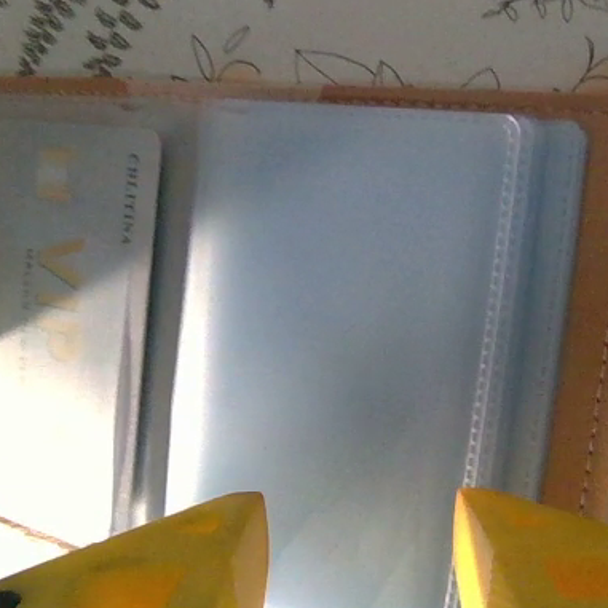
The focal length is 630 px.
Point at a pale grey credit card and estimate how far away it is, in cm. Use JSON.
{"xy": [56, 195], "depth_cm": 13.0}
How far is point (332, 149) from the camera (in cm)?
10.8
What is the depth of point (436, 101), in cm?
11.0
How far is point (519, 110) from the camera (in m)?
0.104
